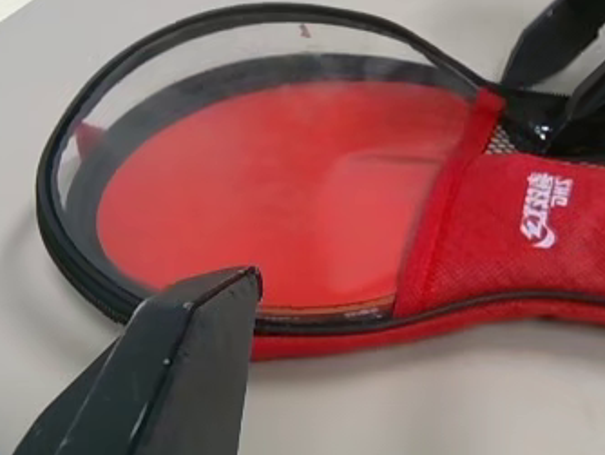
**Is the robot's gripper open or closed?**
Open

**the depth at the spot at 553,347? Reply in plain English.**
22.7 centimeters or so.

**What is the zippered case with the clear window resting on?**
A pale, plain surface

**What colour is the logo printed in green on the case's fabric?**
It's white, not green

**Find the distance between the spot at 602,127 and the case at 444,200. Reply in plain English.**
They're about 7.4 centimeters apart.

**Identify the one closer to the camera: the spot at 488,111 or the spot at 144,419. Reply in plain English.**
Should be the spot at 144,419.

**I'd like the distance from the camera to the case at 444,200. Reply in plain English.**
25.0 centimeters.

